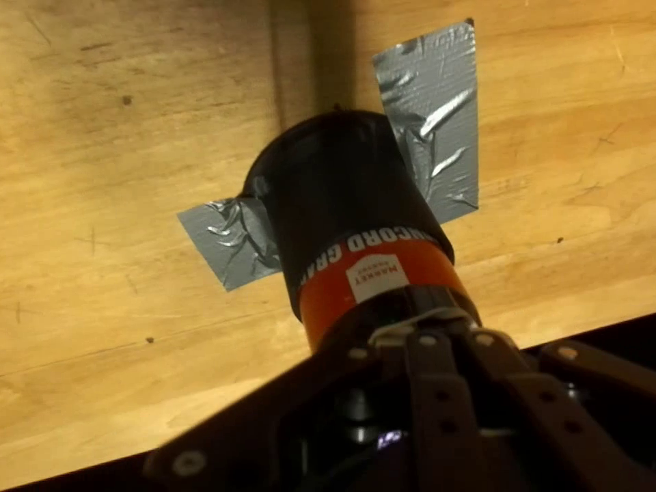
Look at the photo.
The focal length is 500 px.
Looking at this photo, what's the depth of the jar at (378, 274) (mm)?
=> 186 mm
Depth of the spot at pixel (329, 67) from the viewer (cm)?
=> 22.2 cm
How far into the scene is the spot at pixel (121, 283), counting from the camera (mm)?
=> 282 mm
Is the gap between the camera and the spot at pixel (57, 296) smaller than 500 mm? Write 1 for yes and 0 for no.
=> 1
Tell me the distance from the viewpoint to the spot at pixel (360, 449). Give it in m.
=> 0.121 m
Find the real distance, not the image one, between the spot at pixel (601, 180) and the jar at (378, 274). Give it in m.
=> 0.214 m
